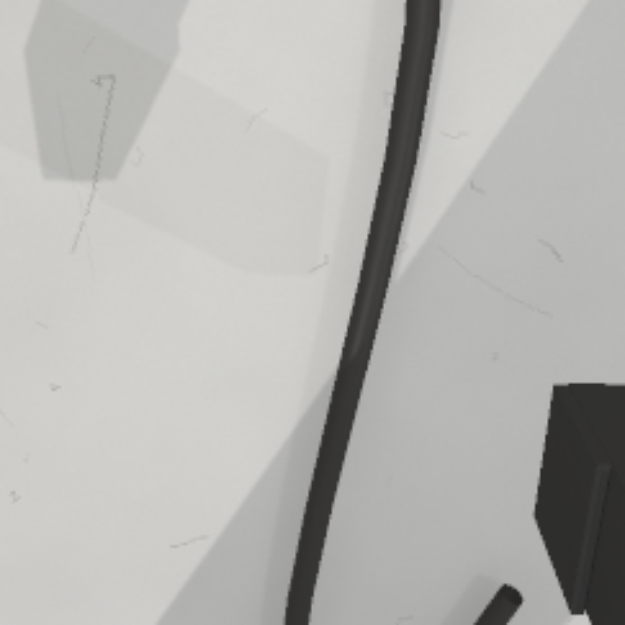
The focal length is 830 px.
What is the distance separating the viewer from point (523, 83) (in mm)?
127

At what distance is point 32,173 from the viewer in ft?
0.444

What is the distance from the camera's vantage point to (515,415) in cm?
15.5

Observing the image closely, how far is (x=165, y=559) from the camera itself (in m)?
0.172

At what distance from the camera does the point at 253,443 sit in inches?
6.25
